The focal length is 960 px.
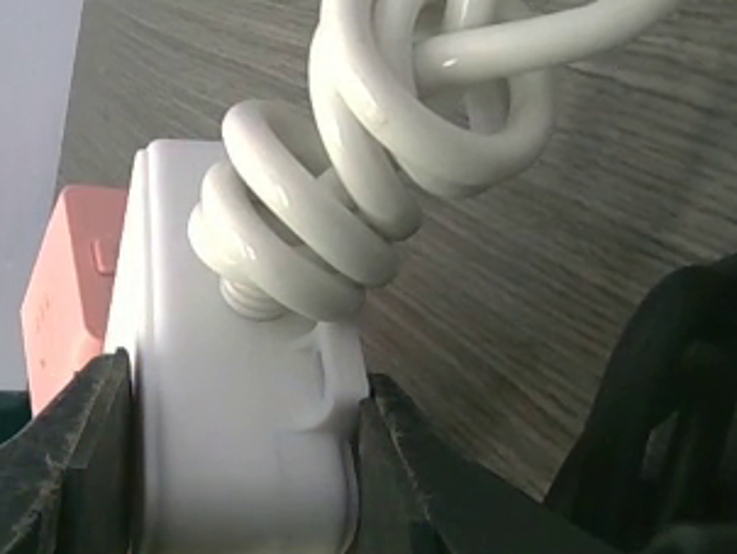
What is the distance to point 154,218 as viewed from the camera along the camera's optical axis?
0.146 metres

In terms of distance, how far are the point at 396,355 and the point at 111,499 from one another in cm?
12.6

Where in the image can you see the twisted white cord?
(428, 103)

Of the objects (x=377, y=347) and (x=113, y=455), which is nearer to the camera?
(x=113, y=455)

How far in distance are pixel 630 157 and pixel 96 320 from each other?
0.143 metres

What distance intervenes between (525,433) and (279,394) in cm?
7.3

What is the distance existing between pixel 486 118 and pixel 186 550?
0.067 meters

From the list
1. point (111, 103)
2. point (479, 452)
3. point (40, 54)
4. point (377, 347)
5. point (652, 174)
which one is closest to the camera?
point (652, 174)

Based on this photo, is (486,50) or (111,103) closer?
(486,50)

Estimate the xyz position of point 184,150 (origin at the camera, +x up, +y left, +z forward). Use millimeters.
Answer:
(21, 31, 157)

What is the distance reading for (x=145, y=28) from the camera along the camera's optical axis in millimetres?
399

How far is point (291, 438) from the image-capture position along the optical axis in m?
0.128

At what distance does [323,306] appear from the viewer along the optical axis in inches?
5.07

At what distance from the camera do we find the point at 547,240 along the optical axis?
18.6cm

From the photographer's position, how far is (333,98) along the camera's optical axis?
115 mm

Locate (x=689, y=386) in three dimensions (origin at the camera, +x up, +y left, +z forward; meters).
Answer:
(-0.014, -0.040, 0.126)

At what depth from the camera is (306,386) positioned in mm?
133

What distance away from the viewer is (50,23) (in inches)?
21.56
